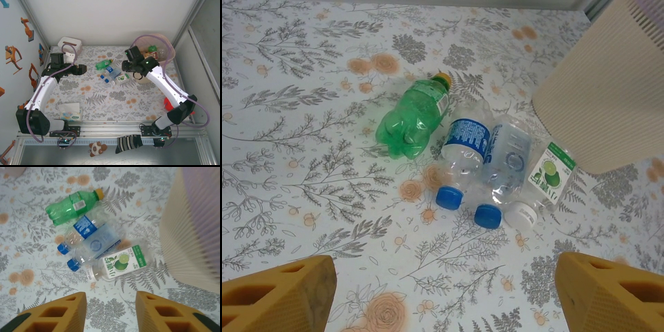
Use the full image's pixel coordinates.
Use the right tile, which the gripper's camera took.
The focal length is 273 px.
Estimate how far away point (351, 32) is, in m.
0.414
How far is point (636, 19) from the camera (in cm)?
32.8
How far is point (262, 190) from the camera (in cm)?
28.7
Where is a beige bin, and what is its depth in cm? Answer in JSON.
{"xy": [605, 103], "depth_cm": 39.1}
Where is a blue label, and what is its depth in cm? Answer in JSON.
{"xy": [468, 135], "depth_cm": 34.5}
